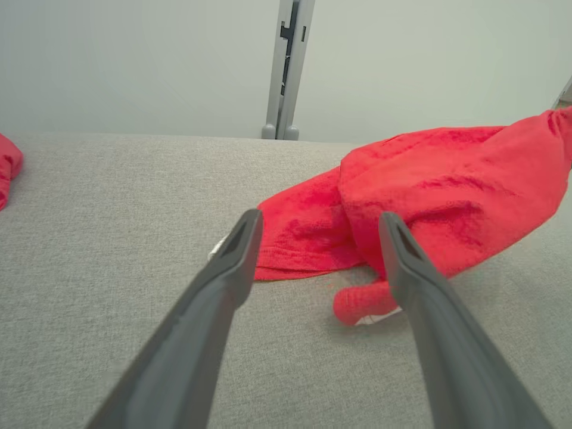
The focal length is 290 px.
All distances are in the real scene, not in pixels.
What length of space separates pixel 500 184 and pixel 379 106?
0.749 metres

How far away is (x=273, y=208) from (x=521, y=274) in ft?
0.974

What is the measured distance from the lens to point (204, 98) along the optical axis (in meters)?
0.750

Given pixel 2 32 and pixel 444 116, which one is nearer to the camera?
pixel 2 32

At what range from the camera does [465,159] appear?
0.230 m

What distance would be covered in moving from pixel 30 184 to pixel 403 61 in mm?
873

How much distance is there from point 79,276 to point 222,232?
11.4 centimetres

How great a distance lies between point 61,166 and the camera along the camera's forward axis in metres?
0.331

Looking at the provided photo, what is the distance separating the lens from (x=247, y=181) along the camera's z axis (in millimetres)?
358

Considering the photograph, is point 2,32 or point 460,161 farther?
point 2,32

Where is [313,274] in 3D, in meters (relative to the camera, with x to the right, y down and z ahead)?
(0.025, 0.054, 0.261)

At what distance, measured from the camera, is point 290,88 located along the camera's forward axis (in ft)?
2.585

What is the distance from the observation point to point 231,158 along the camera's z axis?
1.318 feet

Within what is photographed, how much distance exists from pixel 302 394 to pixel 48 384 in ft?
0.502

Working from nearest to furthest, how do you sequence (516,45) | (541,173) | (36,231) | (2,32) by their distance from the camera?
(541,173) < (36,231) < (2,32) < (516,45)

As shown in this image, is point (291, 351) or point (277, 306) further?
point (277, 306)

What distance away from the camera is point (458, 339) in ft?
0.198

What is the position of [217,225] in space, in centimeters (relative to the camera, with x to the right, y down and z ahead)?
(-6.6, 1.1, 29.1)

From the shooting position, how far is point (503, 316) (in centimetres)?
26.4

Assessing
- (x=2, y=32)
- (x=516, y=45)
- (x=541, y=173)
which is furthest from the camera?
(x=516, y=45)

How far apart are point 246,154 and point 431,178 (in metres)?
0.270

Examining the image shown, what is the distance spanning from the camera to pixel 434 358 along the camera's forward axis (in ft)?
0.203

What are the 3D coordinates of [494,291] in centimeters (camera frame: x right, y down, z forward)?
(21.9, 8.1, 28.6)
